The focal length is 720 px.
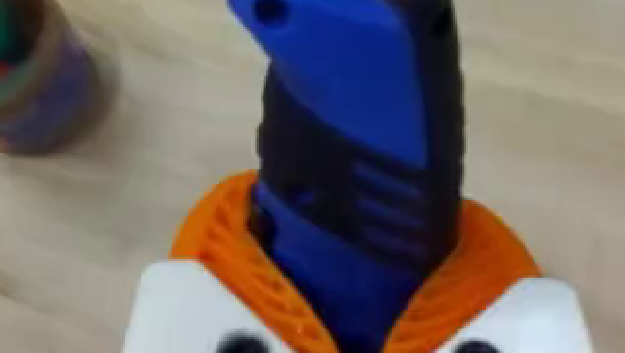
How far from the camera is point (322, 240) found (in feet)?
0.541

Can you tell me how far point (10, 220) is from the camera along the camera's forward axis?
609mm

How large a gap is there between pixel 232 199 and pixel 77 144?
0.485m

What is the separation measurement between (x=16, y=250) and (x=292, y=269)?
1.615 feet

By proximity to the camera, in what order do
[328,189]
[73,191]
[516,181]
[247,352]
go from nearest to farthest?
[247,352] < [328,189] < [516,181] < [73,191]

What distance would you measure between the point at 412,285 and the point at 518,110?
1.419ft

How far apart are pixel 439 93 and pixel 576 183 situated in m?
0.429

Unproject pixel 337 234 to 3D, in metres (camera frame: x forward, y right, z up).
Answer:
(0.163, 0.006, -0.013)

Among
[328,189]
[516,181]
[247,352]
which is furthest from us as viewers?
[516,181]

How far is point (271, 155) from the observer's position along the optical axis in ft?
0.542

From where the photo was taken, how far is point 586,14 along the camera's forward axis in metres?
0.584

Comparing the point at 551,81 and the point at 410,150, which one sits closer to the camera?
the point at 410,150

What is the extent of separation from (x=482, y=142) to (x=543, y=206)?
0.069 metres

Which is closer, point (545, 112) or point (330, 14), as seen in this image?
point (330, 14)

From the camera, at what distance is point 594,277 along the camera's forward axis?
512mm

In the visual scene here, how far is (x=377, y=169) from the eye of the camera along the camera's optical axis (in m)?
0.155

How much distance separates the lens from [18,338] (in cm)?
57.1

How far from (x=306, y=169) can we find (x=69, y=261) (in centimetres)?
47.3

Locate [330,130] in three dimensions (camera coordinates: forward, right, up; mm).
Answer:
(154, 4, 10)

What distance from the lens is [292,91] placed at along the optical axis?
153 mm

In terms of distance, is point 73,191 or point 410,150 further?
point 73,191

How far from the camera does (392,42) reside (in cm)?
14.0

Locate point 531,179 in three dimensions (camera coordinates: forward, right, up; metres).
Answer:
(0.545, 0.169, -0.002)
